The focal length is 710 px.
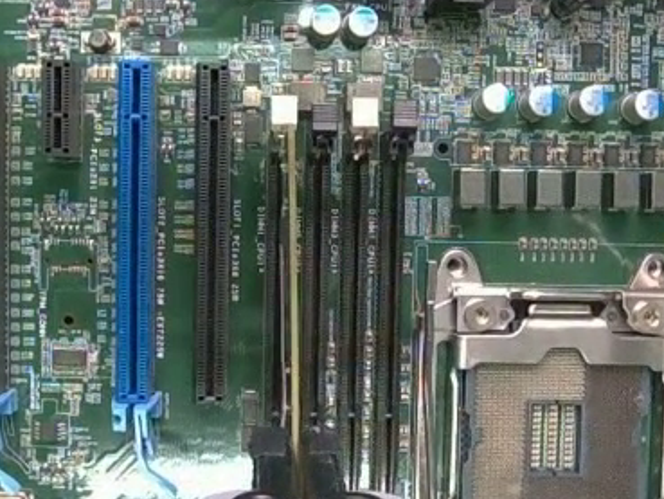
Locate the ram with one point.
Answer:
(292, 292)

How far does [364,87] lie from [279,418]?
93 millimetres

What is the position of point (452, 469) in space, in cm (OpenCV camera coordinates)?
(3.3, 6.1, 20.3)

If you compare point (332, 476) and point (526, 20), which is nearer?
point (332, 476)

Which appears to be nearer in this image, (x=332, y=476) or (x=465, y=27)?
(x=332, y=476)

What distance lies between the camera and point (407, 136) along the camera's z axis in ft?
0.604

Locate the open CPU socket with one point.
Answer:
(556, 417)

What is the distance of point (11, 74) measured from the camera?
18.5cm

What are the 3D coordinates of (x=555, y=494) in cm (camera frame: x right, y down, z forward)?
(6.1, 6.8, 20.6)

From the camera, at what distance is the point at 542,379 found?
0.204 meters

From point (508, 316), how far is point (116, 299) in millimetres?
107

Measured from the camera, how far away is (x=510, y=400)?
0.203 meters

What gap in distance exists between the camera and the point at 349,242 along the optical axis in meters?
0.196

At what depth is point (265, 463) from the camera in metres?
0.130

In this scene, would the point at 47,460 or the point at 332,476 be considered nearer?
the point at 332,476

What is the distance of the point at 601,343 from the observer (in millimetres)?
201

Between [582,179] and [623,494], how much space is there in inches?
3.50

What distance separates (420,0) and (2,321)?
0.145m

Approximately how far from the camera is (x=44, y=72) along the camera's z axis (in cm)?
17.8
